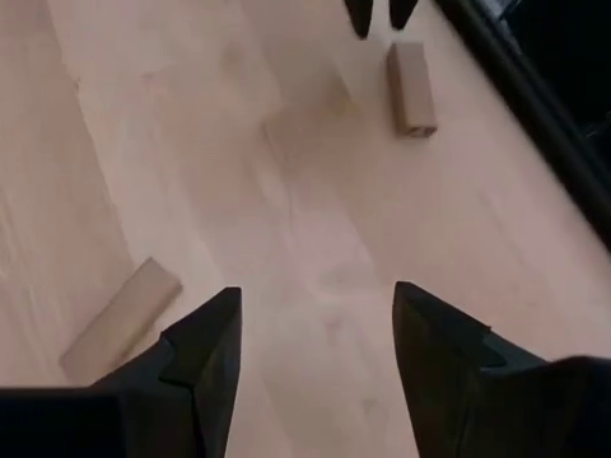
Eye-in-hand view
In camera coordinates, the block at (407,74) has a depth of 30 cm.
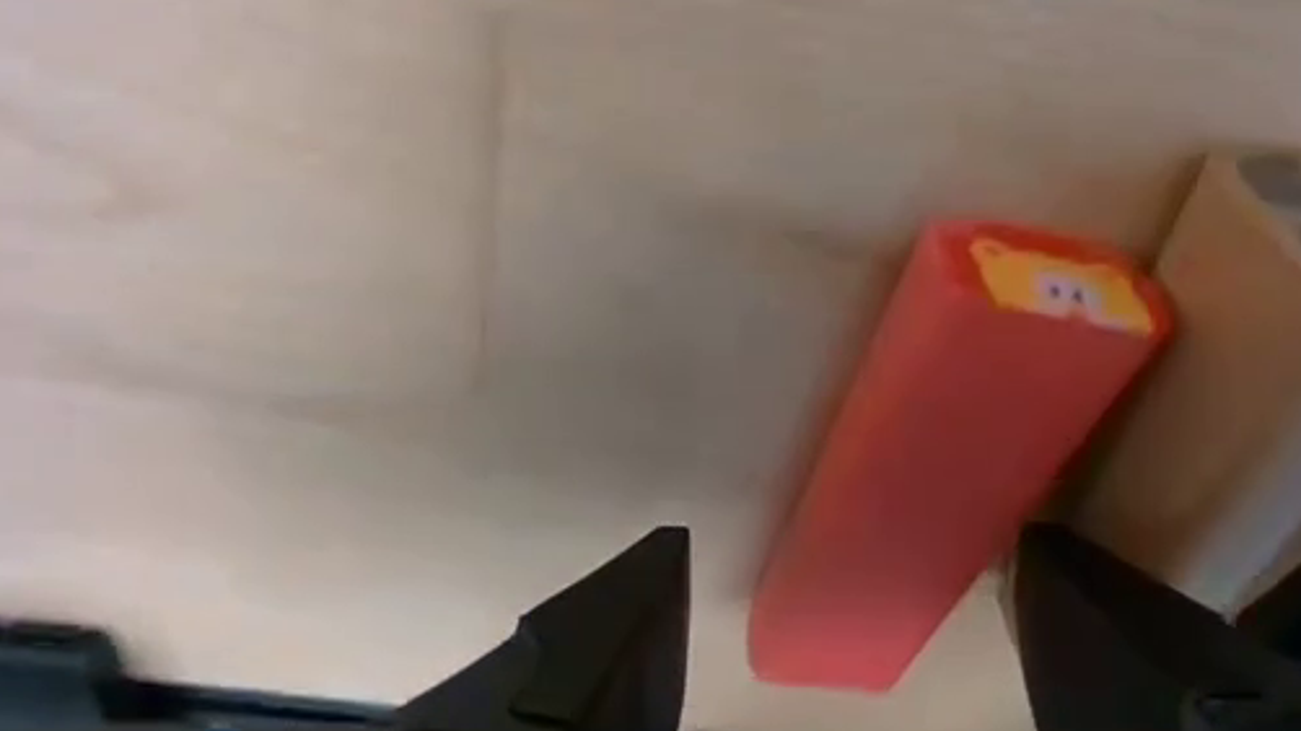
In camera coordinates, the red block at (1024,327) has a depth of 8 cm.
